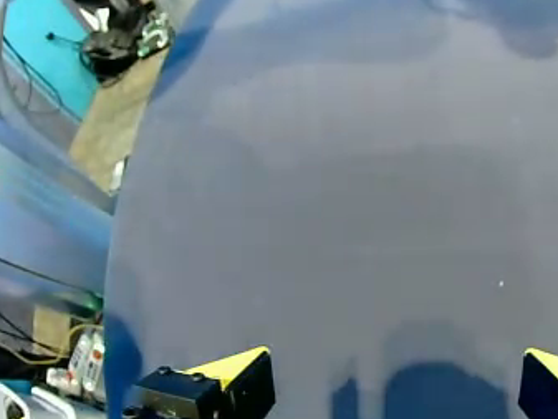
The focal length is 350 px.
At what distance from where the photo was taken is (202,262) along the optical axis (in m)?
0.32

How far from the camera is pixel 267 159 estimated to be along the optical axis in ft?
1.10

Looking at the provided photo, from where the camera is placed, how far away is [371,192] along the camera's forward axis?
27.8 centimetres

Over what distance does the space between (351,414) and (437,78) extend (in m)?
0.31

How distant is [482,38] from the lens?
11.81 inches

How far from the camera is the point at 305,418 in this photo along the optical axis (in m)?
0.23

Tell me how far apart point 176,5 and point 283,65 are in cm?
91.7

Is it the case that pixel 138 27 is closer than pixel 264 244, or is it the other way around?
pixel 264 244

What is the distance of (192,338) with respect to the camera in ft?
0.97

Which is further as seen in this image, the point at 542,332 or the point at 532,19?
the point at 532,19

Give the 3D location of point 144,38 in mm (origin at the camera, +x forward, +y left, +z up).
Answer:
(2121, 1029, 1148)

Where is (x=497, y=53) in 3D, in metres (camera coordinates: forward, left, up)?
(0.285, -0.213, 0.171)

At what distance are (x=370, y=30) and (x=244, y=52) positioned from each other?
0.16m

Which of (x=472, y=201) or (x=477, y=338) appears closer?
(x=477, y=338)

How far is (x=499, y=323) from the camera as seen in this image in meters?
0.20

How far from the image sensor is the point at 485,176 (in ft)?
0.80

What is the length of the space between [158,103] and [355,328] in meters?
0.39

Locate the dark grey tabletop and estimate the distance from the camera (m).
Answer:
[424, 120], 0.286 m
